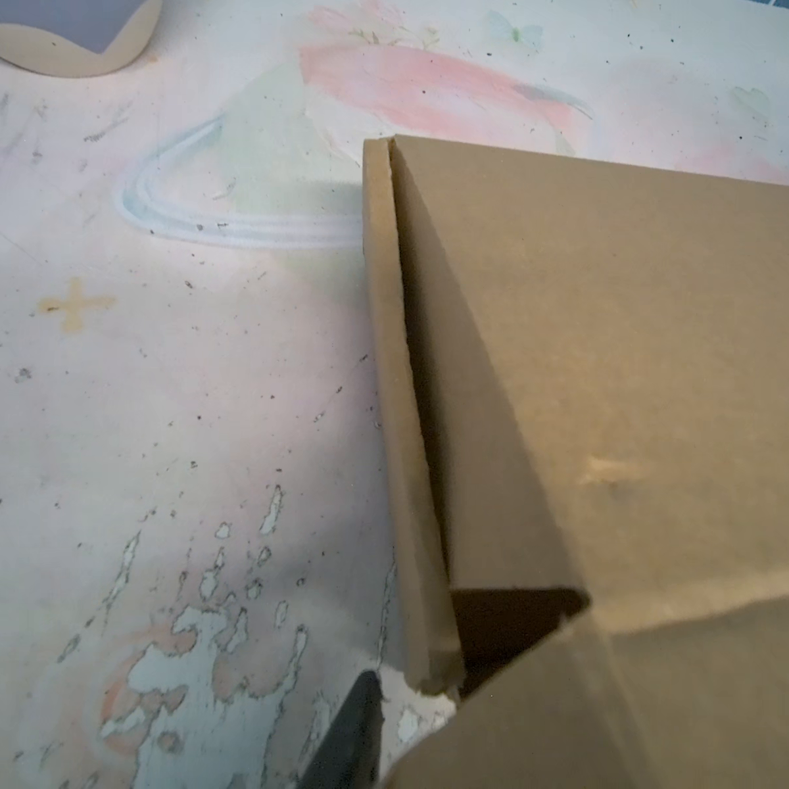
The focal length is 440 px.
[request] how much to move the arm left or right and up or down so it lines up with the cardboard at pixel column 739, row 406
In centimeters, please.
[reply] 5.8 right, 5.1 up
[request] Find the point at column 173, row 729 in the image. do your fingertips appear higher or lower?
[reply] Higher
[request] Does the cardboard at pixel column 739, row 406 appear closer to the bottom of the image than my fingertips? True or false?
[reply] False
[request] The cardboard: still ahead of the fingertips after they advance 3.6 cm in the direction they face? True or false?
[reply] False
